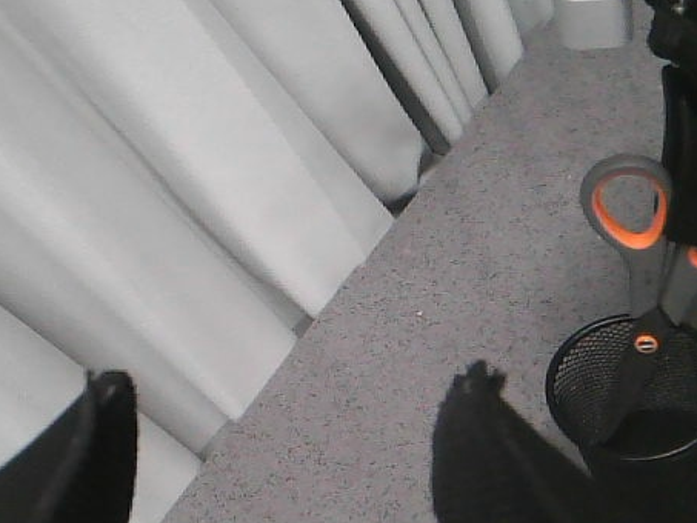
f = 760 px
the scissors at (668, 273) lateral offset from jaws: Right: 0.182 meters.
the scissors at (668, 273) offset from the jaw tips along pointing direction: 0.227 meters.
